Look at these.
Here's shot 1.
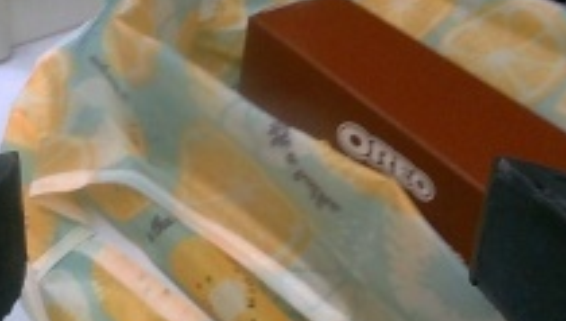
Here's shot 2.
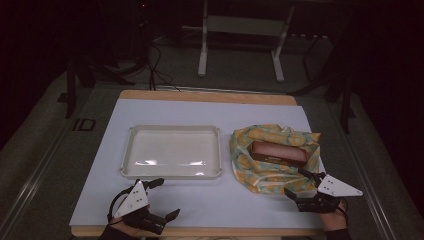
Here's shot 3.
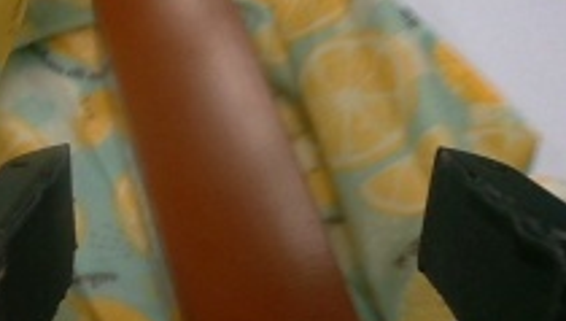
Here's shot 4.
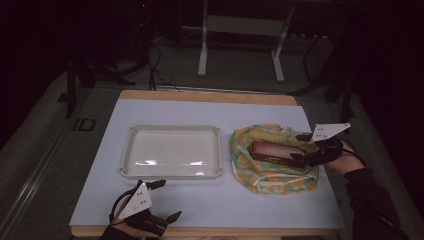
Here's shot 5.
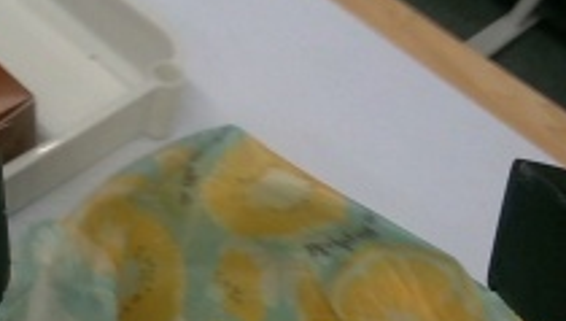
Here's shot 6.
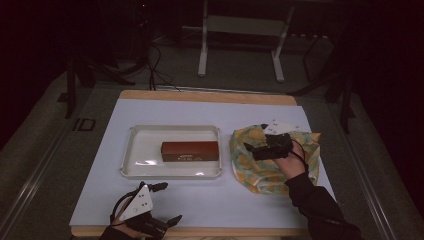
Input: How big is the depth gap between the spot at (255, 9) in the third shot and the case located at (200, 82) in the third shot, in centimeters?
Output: 4.8 centimeters
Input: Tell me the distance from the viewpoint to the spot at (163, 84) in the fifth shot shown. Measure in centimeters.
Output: 24.7 centimeters
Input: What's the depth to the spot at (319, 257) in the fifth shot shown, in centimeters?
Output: 21.2 centimeters
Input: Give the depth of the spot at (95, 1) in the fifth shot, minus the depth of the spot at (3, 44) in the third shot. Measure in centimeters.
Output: 8.8 centimeters
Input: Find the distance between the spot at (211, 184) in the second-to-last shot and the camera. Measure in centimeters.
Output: 19.5 centimeters
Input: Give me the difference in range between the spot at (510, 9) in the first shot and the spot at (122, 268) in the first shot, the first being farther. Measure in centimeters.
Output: 7.0 centimeters
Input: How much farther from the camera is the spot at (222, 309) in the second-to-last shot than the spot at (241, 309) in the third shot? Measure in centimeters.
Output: 3.8 centimeters
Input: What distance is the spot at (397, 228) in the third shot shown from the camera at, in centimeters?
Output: 18.6 centimeters
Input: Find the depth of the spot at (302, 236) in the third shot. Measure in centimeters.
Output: 17.6 centimeters
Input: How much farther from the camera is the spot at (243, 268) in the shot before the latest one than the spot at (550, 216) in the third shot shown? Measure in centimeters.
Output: 12.8 centimeters
